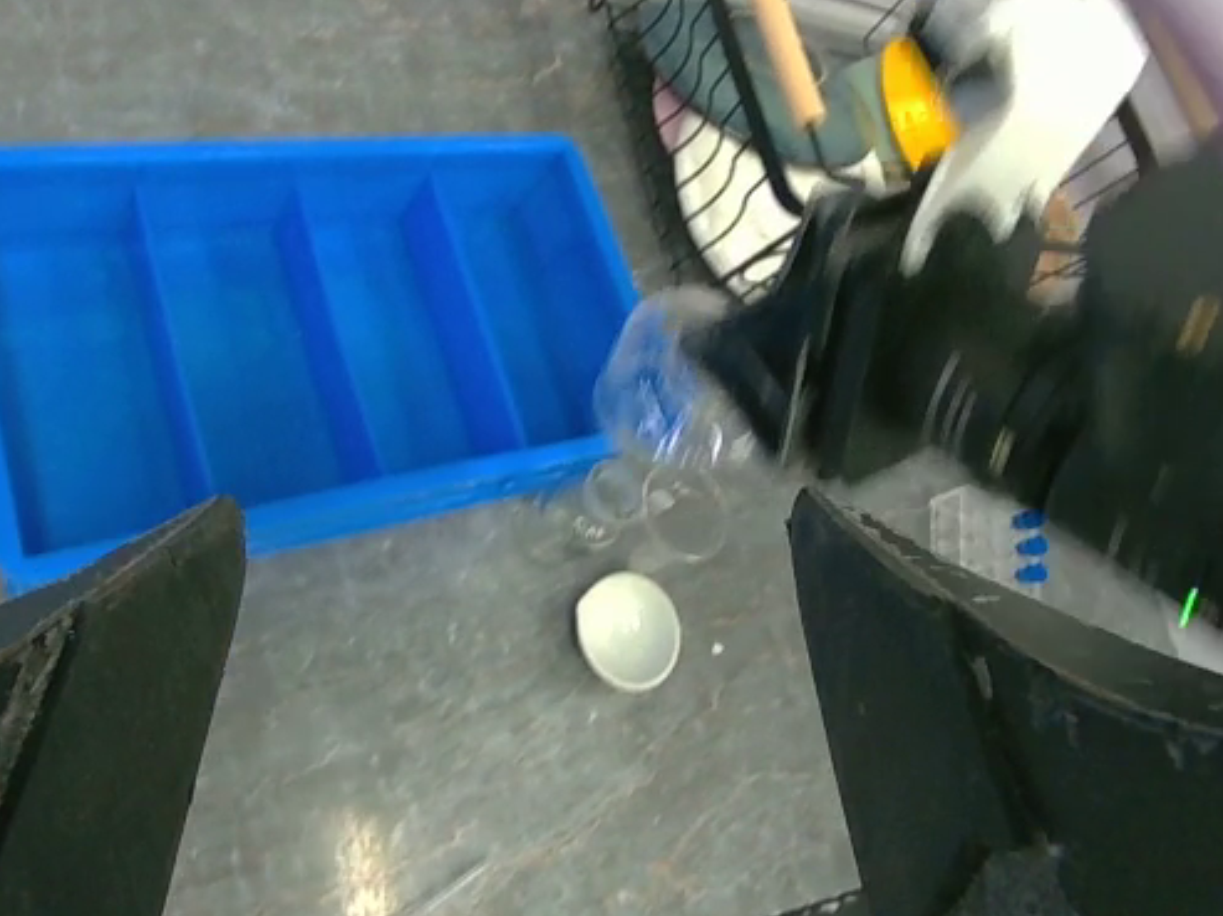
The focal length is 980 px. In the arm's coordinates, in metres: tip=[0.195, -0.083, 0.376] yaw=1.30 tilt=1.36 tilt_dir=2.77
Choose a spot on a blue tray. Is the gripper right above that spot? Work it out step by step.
Blue tray: at (152, 304)
Going straight down, the gripper lands at: (184, 756)
Error right in the image ≈ -0.050 m
Error up in the image ≈ 0.208 m
Image right, in the arm's axes = (cos(yaw), sin(yaw)) = (cos(1.30), sin(1.30)) = (0.267, 0.964)
Image up, in the arm's axes = (-sin(yaw), cos(yaw)) = (-0.964, 0.267)
Move = error right × image right + error up × image up = -0.050 × (0.267, 0.964) + 0.208 × (-0.964, 0.267) = (-0.214, 0.007) m
Goal = tip + move = (0.195, -0.083) + (-0.214, 0.007) = (-0.019, -0.076) m
Distance to move = √((-0.214)² + 0.007²) = 0.214 m
Lined up (within 0.02 m)? 0.214 ≥ 0.02, so no
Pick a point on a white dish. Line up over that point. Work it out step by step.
White dish: at (626, 619)
Going straight down, the gripper lands at: (184, 756)
Error right in the image ≈ 0.232 m
Error up in the image ≈ 0.082 m
Image right, in the arm's axes = (cos(yaw), sin(yaw)) = (cos(1.30), sin(1.30)) = (0.267, 0.964)
Image up, in the arm's axes = (-sin(yaw), cos(yaw)) = (-0.964, 0.267)
Move = error right × image right + error up × image up = 0.232 × (0.267, 0.964) + 0.082 × (-0.964, 0.267) = (-0.017, 0.246) m
Goal = tip + move = (0.195, -0.083) + (-0.017, 0.246) = (0.178, 0.163) m
Distance to move = √((-0.017)² + 0.246²) = 0.247 m
Already lined up (within 0.02 m)? 0.247 ≥ 0.02, so no
